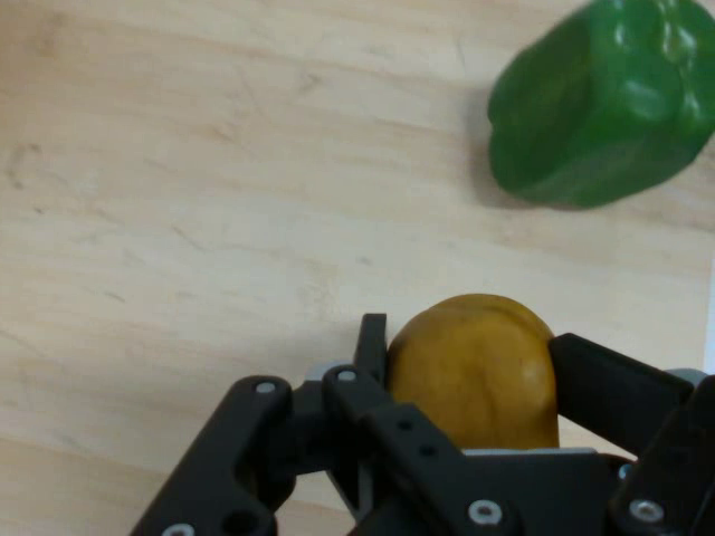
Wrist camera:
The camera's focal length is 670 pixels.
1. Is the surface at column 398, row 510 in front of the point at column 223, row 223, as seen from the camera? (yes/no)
Yes.
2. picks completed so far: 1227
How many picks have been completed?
1227 picks
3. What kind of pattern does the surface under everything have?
Light wood grain with scuffs
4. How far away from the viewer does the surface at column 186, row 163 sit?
Roughly 0.289m.
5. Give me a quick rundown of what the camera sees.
A black gripper at the bottom of the frame has a rounded yellow-orange item between its fingers. A green bell pepper sits at the upper right. Both are seen over a light wooden surface with some scuffs.
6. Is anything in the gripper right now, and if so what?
Yes, it has a rounded yellow-orange object that looks like a fruit or vegetable between its fingers.
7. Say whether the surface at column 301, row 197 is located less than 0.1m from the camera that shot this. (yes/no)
No.
